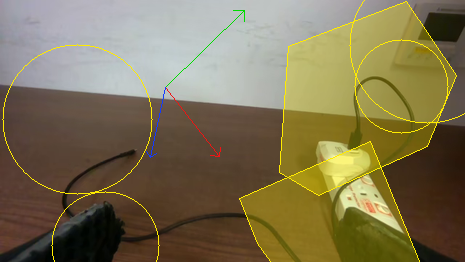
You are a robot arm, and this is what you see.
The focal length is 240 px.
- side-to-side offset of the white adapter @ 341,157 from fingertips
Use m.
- 0.161 m right, approximately.
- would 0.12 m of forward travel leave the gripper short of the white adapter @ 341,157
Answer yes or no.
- yes
